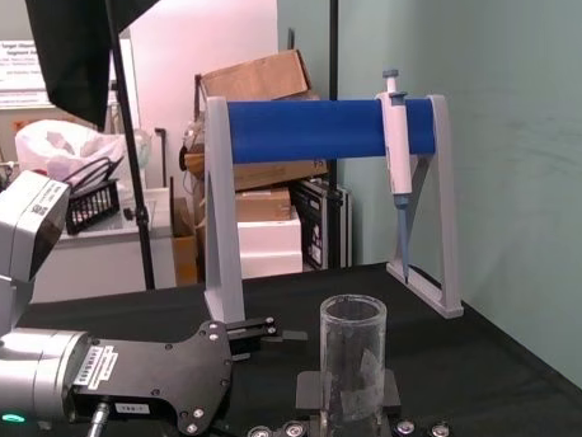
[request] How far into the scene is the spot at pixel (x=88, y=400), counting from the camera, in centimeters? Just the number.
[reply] 32.3
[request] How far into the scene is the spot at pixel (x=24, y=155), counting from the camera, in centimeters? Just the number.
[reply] 132.8
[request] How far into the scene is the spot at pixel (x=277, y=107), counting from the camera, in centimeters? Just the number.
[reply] 56.3
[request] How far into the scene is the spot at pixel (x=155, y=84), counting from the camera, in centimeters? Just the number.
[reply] 254.9
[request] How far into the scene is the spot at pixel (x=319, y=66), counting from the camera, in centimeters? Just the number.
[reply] 201.7
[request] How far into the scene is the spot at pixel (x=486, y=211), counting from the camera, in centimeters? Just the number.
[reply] 105.2
